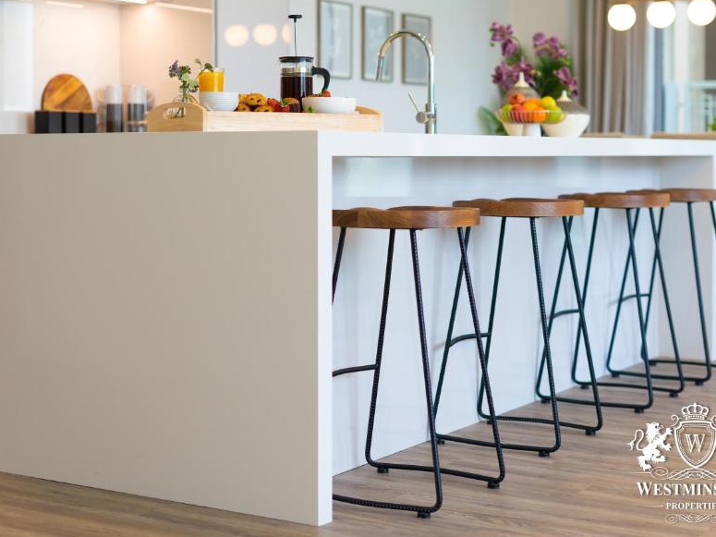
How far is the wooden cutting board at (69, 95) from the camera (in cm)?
579.3
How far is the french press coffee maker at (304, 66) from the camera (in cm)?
330.7
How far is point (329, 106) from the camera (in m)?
3.219
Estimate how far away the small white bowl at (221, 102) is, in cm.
305.9
